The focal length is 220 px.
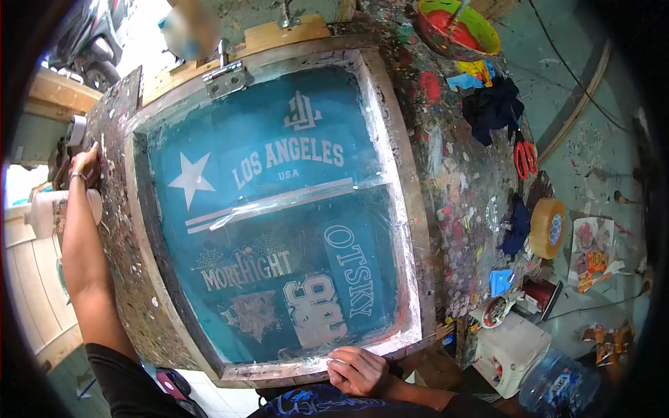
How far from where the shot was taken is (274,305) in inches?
12.66

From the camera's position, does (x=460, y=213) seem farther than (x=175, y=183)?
Yes

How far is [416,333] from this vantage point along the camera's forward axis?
0.33 meters

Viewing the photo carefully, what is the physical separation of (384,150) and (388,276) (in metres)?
0.20

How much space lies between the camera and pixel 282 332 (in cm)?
32.8

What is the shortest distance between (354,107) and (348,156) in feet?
0.27

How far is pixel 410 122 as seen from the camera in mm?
314

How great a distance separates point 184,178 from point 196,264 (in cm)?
14.4

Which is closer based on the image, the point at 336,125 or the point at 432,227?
the point at 336,125

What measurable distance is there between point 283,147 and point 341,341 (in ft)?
1.12

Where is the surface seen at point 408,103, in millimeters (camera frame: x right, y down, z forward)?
(127, -189, 310)

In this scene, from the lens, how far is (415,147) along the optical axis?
0.32 meters

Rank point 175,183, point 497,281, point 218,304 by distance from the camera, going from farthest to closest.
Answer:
point 497,281 > point 218,304 > point 175,183

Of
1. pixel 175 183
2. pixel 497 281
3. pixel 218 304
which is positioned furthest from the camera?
pixel 497 281

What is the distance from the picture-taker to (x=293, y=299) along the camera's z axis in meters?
0.33

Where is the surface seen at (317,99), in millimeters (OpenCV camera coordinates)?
(-24, -177, 294)

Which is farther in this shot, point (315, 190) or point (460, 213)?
point (460, 213)

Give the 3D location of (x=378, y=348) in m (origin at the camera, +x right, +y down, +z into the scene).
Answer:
(0.082, 0.240, 0.328)

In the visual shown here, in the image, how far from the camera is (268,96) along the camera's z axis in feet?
0.94

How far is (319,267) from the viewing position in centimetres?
32.2

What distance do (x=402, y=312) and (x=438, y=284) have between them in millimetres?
85

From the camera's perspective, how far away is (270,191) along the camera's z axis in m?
0.30

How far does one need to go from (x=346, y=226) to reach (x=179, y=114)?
34.4 centimetres
